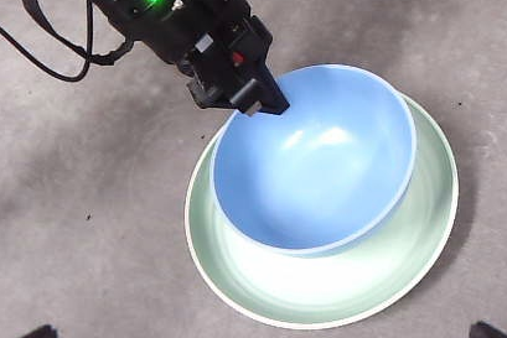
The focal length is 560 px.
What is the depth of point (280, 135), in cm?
42.2
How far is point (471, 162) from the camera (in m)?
0.401
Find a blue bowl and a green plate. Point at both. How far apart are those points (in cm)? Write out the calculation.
Blue bowl: pixel (306, 178), depth ~ 42.0 cm
Green plate: pixel (282, 290), depth ~ 40.3 cm
Offset across the image ~ 8.4 cm
Depth offset = 42.0 - 40.3 = 1.7 cm
Distance = sqrt(offset across the image**2 + depth offset**2) = sqrt(8.4**2 + 1.7**2) = 8.6 cm
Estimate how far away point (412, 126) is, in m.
0.352
